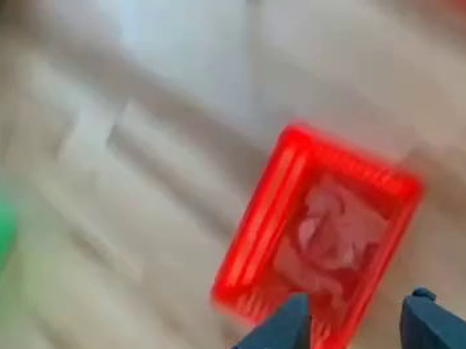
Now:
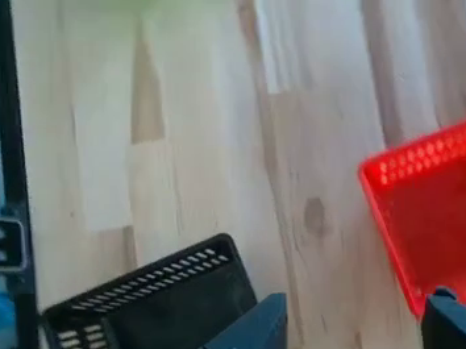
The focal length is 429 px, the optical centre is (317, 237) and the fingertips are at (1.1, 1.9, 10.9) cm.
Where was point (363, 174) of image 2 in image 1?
[217, 297]
